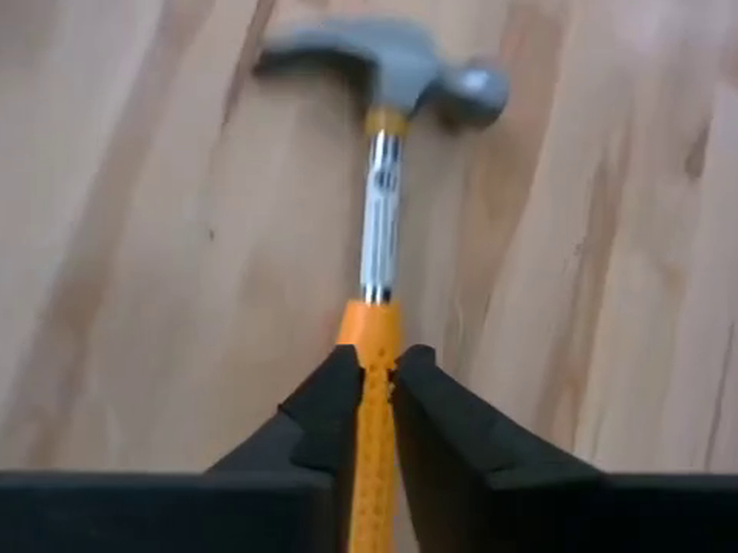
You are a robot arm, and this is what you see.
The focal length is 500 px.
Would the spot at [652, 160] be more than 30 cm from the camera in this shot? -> no
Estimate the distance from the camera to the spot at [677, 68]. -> about 22.7 cm
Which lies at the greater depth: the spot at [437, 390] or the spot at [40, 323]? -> the spot at [40, 323]
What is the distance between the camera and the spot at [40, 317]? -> about 11.1 cm
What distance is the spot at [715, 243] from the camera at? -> about 23.2 cm
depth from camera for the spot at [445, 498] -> about 7.4 cm
